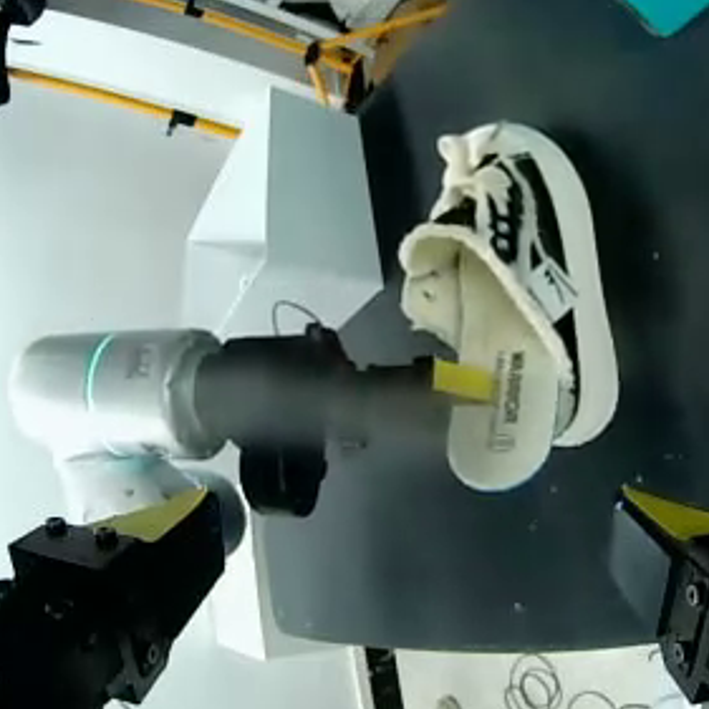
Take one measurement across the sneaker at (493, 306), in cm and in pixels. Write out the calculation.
True size ≈ 12.9 cm
Endpoints: (412, 321), (601, 288)
Apparent size = √((601 - 412)² + (321 - 288)²) = 192 px
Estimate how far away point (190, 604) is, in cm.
9.6
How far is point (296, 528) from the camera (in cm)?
66.7
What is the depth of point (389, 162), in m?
0.63
